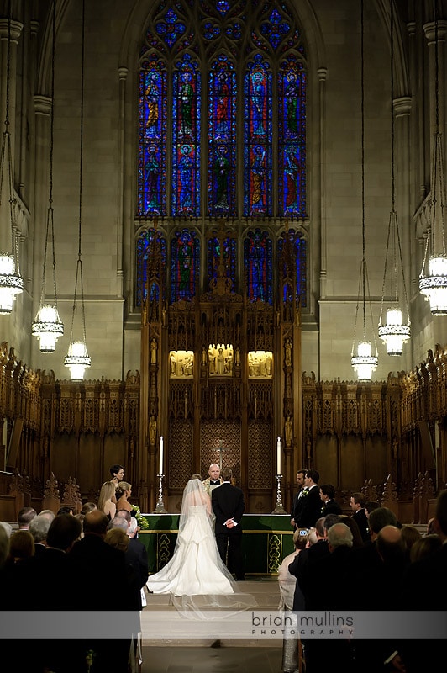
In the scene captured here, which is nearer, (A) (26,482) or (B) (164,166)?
(A) (26,482)

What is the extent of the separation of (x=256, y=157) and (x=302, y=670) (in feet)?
65.3

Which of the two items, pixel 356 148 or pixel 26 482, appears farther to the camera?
pixel 356 148

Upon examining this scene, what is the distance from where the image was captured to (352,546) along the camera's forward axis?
26.3 ft

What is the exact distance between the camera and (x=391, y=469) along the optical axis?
24828 mm

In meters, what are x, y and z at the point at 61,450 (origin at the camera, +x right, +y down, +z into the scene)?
(-3.68, 2.59, 25.03)

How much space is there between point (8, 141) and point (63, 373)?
23.0ft

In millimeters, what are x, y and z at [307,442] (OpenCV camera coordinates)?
(1874, 2383, 24688)

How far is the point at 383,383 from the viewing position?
25109mm

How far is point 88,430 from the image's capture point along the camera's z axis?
24.9 meters

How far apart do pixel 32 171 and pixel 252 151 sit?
5.52 meters

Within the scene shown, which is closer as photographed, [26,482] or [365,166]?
[26,482]

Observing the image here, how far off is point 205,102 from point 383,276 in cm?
634

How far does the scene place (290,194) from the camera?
2756 centimetres

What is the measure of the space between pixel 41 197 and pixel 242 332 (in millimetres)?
6245

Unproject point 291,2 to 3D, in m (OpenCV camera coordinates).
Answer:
(1.74, -8.46, 27.97)

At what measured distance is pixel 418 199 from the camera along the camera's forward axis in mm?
25766

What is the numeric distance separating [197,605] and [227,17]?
18.8 meters

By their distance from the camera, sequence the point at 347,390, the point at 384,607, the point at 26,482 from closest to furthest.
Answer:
the point at 384,607 → the point at 26,482 → the point at 347,390

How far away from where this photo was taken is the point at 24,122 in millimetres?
25734

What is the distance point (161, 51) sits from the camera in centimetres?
2812

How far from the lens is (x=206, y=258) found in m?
27.0

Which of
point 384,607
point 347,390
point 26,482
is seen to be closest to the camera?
point 384,607
